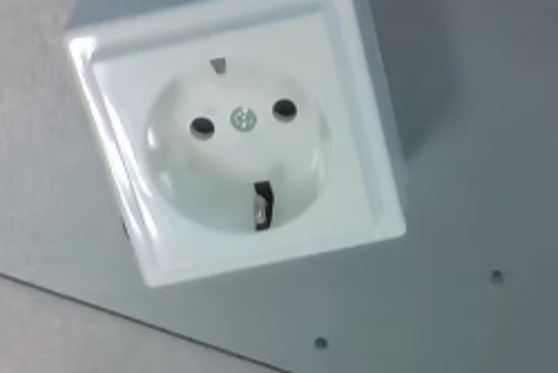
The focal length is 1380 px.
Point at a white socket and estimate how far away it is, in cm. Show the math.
Position in the image: (226, 61)
Opposite edges: (96, 137), (382, 74)
Size in pixels = sqrt((382 - 96)^2 + (137 - 74)^2) = 293 px
Physical size ≈ 6.1 cm
Distance = focal length * physical size / size in pixels = 1380 * 6.1 / 293 = 28.7 cm
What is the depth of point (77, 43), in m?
0.282
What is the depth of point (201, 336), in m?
0.369
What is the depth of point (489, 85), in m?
0.333
